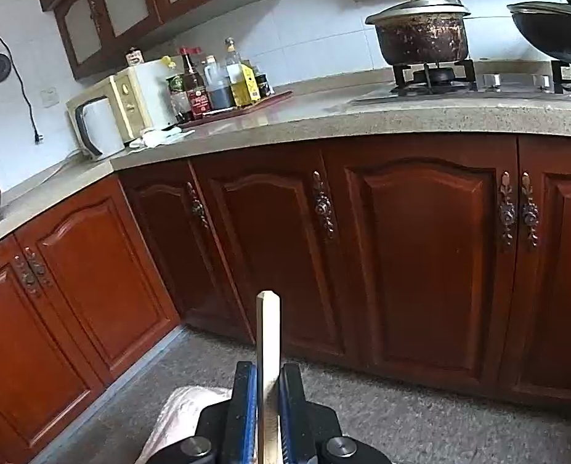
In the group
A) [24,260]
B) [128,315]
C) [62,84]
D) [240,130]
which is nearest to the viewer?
[240,130]

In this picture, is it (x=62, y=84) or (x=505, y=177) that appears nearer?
(x=505, y=177)

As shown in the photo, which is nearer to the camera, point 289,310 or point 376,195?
point 376,195

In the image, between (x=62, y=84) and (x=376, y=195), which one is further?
(x=62, y=84)

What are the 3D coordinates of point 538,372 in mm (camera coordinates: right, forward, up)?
(609, 707, -311)

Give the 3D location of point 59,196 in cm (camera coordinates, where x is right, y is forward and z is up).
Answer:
(-70.1, 103.3, 12.8)

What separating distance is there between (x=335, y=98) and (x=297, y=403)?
92.9 centimetres

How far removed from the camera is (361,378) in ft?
3.615

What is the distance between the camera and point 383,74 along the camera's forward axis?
1.124 metres

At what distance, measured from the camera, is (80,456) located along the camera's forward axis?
3.265 ft

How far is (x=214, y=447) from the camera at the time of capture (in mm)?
74

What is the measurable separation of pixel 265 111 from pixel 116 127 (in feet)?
2.076

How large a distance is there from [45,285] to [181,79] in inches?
32.62

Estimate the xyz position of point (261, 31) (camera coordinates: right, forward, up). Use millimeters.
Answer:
(-79, 1286, 757)

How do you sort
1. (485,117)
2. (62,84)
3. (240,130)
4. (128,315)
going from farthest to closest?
(62,84) → (128,315) → (240,130) → (485,117)

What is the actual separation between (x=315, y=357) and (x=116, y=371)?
73.6cm

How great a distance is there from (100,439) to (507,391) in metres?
1.293

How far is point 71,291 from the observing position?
107.8 centimetres

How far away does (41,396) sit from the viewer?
38.05 inches

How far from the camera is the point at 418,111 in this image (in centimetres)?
61.1

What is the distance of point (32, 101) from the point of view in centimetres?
135.7

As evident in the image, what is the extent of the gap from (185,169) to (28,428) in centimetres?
99.4

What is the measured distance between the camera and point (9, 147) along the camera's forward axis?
1.291 metres
